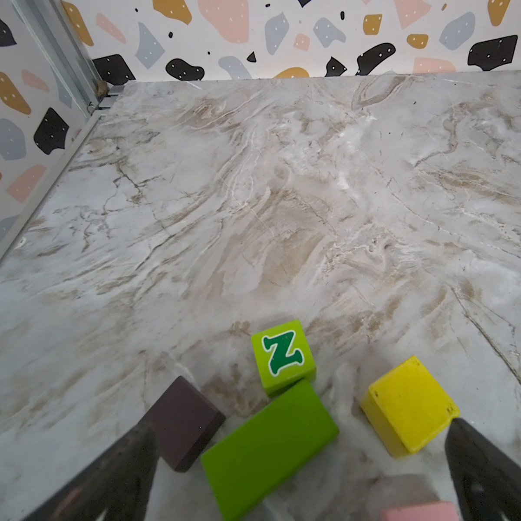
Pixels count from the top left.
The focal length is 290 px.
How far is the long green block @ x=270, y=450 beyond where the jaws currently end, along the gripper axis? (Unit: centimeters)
2.1 cm.

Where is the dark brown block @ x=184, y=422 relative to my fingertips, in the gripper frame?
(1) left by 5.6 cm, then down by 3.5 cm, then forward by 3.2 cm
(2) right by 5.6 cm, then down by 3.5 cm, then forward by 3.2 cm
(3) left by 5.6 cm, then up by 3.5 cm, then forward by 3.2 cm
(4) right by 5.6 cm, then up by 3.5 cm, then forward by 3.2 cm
(1) left by 5.6 cm, then down by 3.5 cm, then forward by 3.2 cm

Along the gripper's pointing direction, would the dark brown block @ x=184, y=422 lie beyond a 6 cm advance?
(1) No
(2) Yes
(1) No

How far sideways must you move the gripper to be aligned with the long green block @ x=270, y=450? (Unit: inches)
Left by 0.5 in.

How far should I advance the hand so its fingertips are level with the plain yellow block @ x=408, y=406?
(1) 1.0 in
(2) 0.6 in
(1) 1.0 in

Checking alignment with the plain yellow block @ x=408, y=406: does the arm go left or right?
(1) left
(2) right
(2) right

